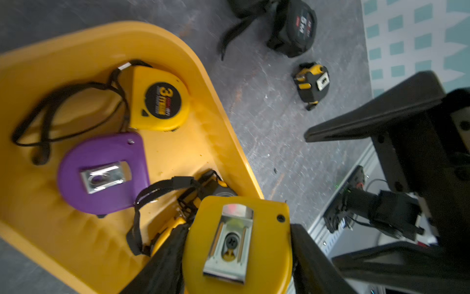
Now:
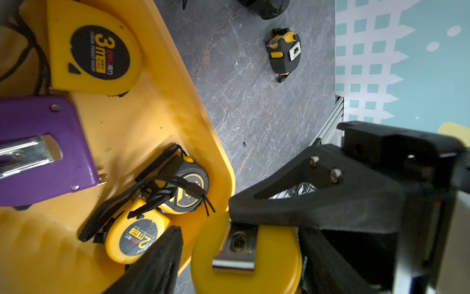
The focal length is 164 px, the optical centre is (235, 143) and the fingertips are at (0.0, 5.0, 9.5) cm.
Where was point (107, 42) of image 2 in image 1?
[167, 92]
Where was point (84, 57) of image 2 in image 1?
[151, 104]
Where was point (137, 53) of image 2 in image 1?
[186, 98]
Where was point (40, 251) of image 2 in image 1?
[107, 254]
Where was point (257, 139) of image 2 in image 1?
[288, 165]
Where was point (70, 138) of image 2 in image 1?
[137, 163]
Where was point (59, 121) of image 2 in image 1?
[132, 151]
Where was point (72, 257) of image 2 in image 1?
[127, 265]
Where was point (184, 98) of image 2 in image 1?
[220, 129]
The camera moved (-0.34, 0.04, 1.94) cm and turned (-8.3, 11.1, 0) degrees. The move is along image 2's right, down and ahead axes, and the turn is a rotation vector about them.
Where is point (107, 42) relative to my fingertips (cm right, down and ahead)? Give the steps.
Match in image 1: (167, 92)
Lens distortion: small, but non-square pixels can throw off triangulation
Depth by eye ≈ 12.9 cm
Right of the camera ≈ -10.1 cm
Down from the camera ≈ -7.5 cm
From the fingertips = (right, down, depth) − fingertips = (-10.1, -7.5, 12.9) − (0.0, 5.0, 9.5) = (-10.1, -12.5, 3.4) cm
Would closing now pinch that exact spot? no
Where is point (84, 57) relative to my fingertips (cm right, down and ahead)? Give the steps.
Match in image 1: (151, 104)
Lens distortion: small
Without the rotation = (151, 104) rotated by (8.3, -11.1, 0) degrees = (100, 70)
Disparity in x = 100 − 84 = 16 px
Pixels from centre = 100 − 235 = -135 px
Depth = (focal length × move right − pixels from centre × move ahead) ÷ disparity = (164 × (-0.34) − (-135) × 1.94) ÷ 16 = (-55.76 − (-261.9)) ÷ 16 = 206.14 ÷ 16 = 12.9 cm
Right of the camera ≈ -12.0 cm
Down from the camera ≈ -6.3 cm
From the fingertips = (right, down, depth) − fingertips = (-12.0, -6.3, 12.9) − (0.0, 5.0, 9.5) = (-12.0, -11.3, 3.4) cm
Would closing now pinch that exact spot? no
